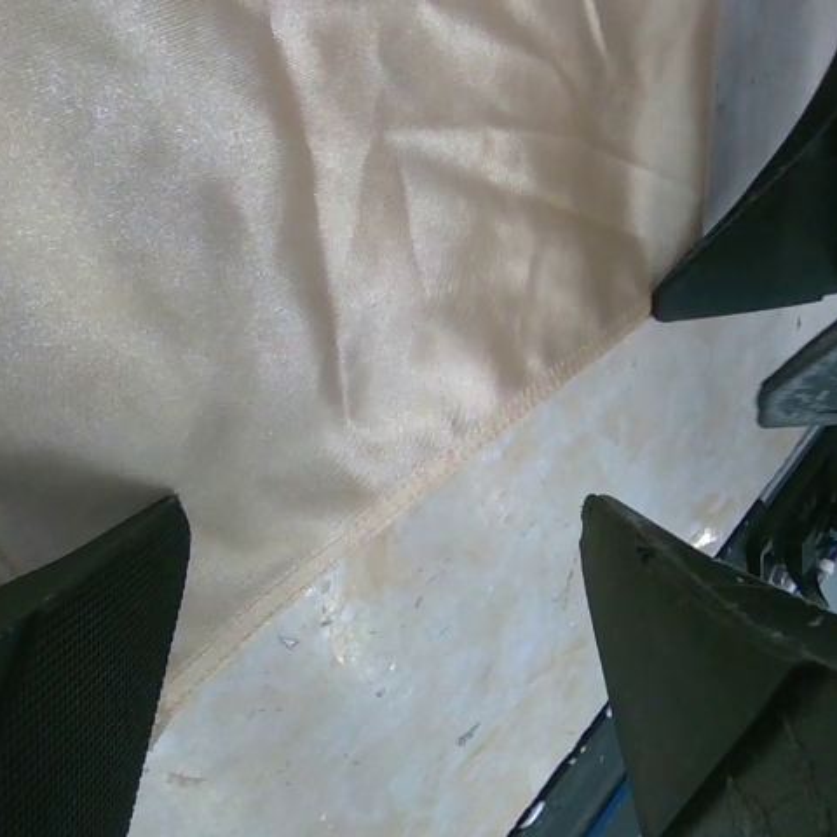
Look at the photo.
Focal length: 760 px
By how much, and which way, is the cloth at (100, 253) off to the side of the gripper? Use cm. Left: 4.8cm
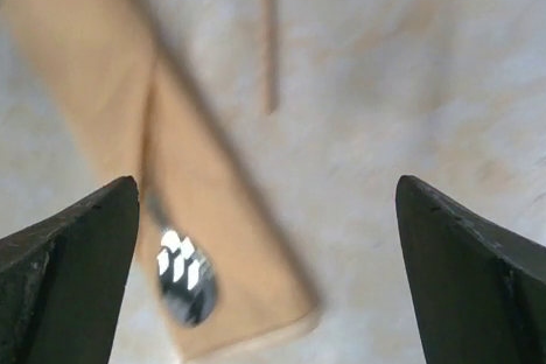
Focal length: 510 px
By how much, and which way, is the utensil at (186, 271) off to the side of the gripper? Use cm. Left: 5.0cm
